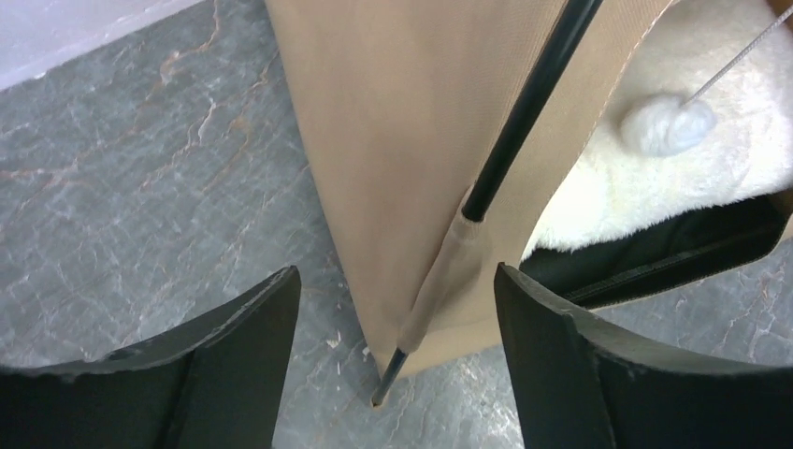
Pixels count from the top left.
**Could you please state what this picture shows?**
The picture shows two dark gripper fingers above a grey speckled surface, near a tan sheet-like object, a slender black rod and some fluffy white material.

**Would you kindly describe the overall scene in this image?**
A grey, speckled and veined surface fills the background, with a tan sheet-like item and a black rod with a tan sleeve near its tip extending across the middle. On the right, a white fluffy ball hangs from a thin cord in front of plush white material, beside a dark, open-looking compartment. Two dark gripper fingers reach in from the bottom edge.

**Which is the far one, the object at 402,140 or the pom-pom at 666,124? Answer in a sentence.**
Out of the object at 402,140 and the pom-pom at 666,124, the one further from the camera is the pom-pom.

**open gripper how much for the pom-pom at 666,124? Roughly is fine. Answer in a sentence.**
From the image, the width of the pom-pom at 666,124 is estimated at 48 mm.

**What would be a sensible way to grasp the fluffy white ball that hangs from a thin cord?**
Gently, without tugging its cord.

